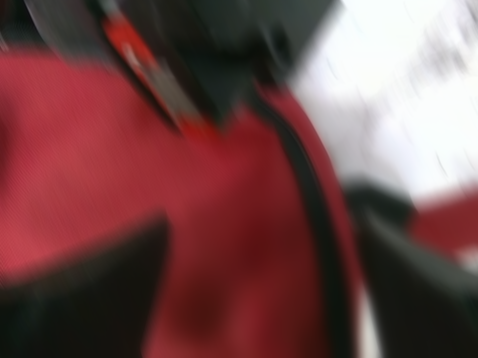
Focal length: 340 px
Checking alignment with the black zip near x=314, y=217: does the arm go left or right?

Right.

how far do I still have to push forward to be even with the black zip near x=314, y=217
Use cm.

~0.6 centimeters.

